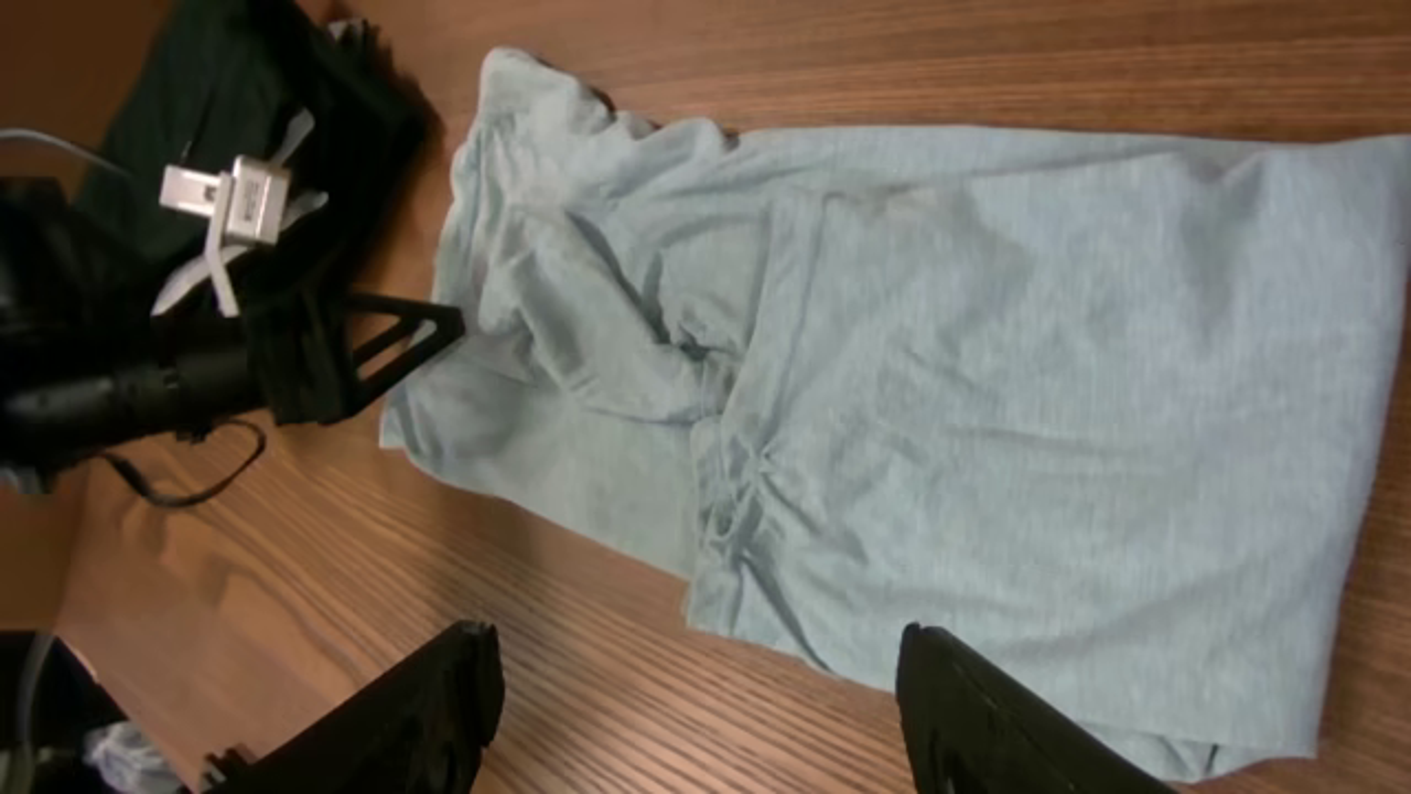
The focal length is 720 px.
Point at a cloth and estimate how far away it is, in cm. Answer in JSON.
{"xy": [942, 376], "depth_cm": 28.6}
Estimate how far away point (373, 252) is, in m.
0.509
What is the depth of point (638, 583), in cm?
35.3
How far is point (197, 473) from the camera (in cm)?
61.5
